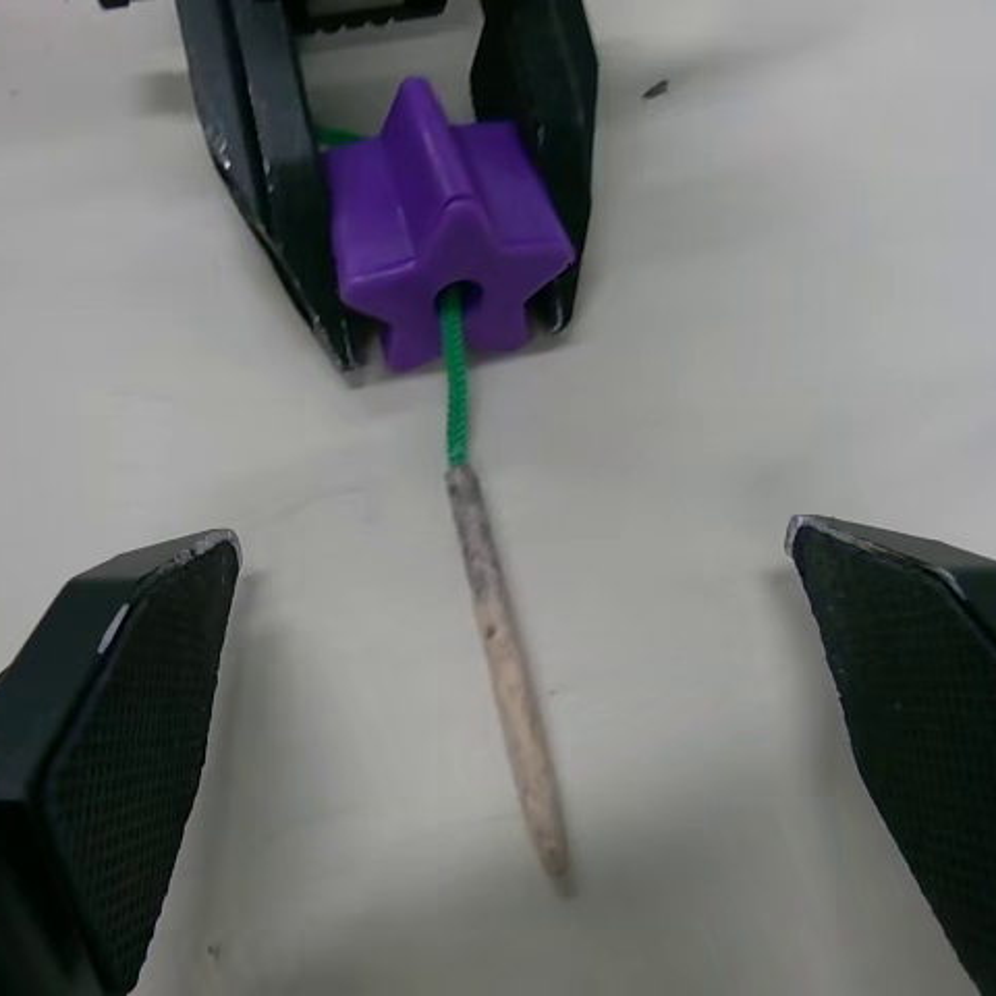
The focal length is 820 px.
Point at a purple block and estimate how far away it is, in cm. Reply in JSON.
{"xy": [440, 206], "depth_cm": 10.7}
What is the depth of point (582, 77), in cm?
12.5
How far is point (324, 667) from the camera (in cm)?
10.3
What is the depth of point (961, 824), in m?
0.071
